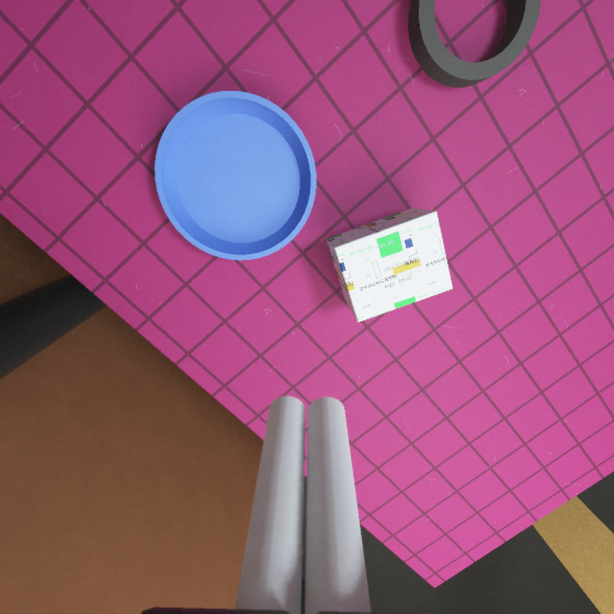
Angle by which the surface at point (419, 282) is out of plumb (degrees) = 90°
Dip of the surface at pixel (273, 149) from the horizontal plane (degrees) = 0°
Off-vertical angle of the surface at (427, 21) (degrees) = 90°
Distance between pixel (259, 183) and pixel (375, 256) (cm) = 12.7 cm
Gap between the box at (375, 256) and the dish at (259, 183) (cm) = 2.8 cm
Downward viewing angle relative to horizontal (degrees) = 71°
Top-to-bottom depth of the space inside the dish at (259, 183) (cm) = 1.8 cm
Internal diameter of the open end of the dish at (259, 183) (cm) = 13.0 cm
